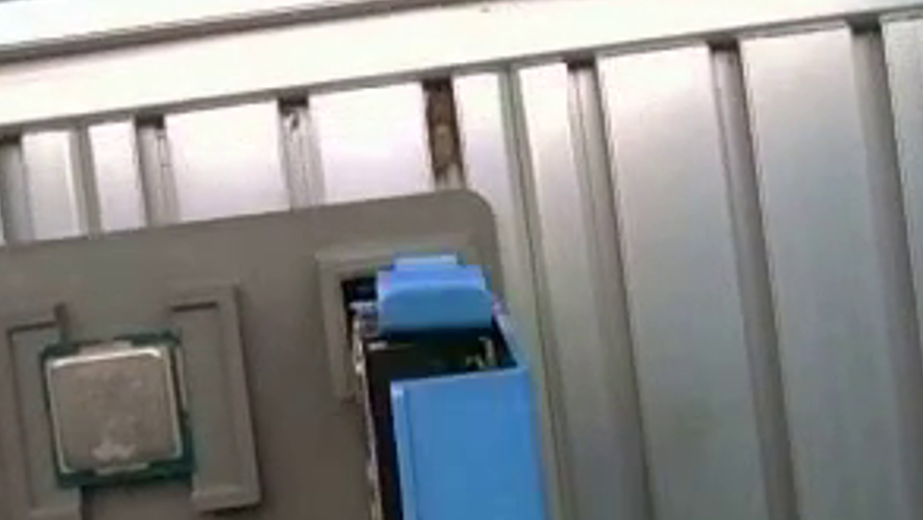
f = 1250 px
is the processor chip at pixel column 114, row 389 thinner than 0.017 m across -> nope
